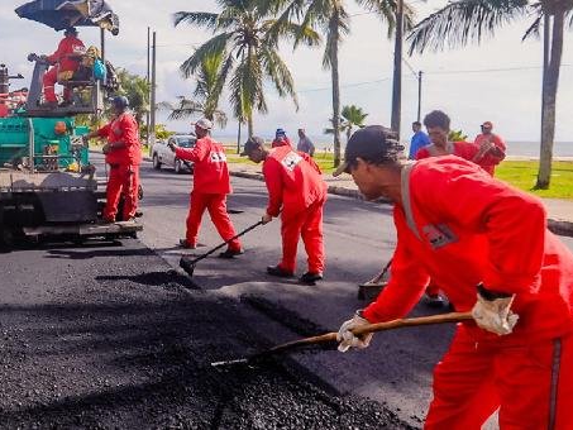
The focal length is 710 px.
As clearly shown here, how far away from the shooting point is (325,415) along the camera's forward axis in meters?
3.52

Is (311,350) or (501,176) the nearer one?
(311,350)

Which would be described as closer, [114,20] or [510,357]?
[510,357]

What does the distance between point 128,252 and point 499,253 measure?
6887 mm

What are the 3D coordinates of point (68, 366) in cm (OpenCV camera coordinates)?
(-132, 92, 434)

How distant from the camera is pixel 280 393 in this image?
3.79 m

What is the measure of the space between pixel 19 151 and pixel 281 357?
243 inches

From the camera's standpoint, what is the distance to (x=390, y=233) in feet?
33.5

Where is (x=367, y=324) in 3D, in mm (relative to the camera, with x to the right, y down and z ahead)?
(335, 452, 2904)

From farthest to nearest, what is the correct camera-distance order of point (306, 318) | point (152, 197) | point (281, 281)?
point (152, 197) > point (281, 281) > point (306, 318)

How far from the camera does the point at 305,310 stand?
227 inches

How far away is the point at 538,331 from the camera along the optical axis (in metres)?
2.14

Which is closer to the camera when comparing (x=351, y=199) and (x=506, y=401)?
(x=506, y=401)

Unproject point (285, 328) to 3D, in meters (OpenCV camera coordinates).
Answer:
(-0.01, 0.84, 5.21)

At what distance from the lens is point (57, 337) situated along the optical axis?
498 centimetres

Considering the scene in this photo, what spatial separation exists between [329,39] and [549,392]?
23176 millimetres

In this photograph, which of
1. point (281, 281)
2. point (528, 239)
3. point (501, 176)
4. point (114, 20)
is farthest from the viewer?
point (501, 176)

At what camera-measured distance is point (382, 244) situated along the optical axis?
9.13 metres

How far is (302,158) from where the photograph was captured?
23.2 feet

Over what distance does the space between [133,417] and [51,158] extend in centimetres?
624

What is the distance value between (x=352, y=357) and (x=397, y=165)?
7.72 feet

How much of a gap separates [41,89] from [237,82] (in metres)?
17.7

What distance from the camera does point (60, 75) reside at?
363 inches
